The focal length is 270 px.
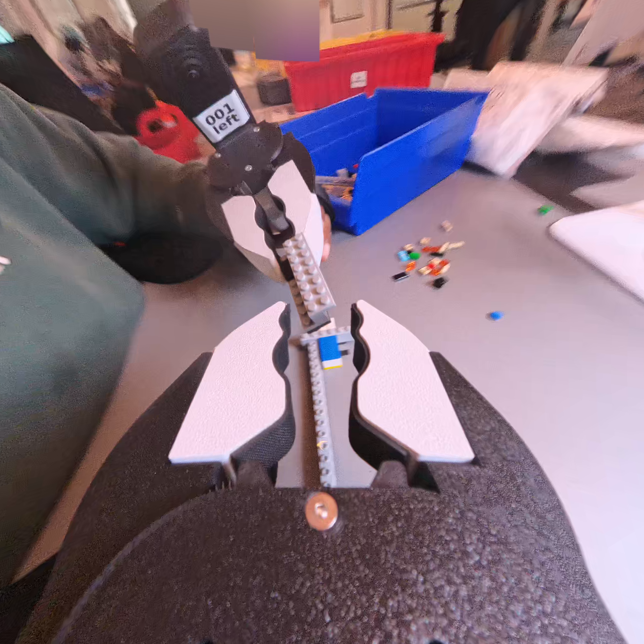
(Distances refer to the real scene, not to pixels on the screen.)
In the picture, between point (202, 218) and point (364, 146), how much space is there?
0.369 metres

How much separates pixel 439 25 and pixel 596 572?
14.731 feet

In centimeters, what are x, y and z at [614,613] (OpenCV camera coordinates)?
(13.9, 13.8, 12.8)

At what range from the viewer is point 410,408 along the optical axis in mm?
74

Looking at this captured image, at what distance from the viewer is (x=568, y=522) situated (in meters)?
0.052

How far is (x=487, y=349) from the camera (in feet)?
0.758

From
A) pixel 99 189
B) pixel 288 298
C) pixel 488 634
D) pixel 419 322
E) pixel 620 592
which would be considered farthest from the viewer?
pixel 99 189

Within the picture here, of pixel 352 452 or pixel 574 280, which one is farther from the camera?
pixel 574 280

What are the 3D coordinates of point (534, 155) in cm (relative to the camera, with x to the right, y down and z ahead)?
(36.3, -28.5, 46.2)

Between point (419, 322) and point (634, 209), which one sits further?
point (634, 209)

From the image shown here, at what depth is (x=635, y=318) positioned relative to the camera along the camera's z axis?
231 mm

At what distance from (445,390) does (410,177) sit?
376mm

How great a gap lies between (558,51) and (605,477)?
5951 mm

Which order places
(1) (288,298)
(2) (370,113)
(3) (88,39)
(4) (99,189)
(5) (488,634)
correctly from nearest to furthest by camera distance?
(5) (488,634)
(1) (288,298)
(4) (99,189)
(2) (370,113)
(3) (88,39)

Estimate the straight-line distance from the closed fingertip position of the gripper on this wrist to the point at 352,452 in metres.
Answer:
0.114

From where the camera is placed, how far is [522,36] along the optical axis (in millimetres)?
2748

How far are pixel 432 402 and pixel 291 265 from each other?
0.122 m

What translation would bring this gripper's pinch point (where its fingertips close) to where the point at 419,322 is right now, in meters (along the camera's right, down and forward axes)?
(0.094, 0.009, 0.115)

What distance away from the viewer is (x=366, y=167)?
0.298 metres

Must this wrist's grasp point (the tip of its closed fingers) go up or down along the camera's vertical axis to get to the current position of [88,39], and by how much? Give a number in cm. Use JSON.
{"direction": "up", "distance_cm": 315.4}

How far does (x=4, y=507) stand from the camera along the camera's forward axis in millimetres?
167

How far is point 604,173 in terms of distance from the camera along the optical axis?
1.281ft

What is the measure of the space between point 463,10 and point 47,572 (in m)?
4.350

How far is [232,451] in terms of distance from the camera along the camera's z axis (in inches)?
2.49

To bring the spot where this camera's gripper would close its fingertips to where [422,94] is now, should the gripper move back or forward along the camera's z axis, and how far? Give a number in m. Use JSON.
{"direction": "forward", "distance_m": 0.306}

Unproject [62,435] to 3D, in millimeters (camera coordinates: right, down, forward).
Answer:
(-197, 86, 205)

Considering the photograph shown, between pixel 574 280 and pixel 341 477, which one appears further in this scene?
pixel 574 280
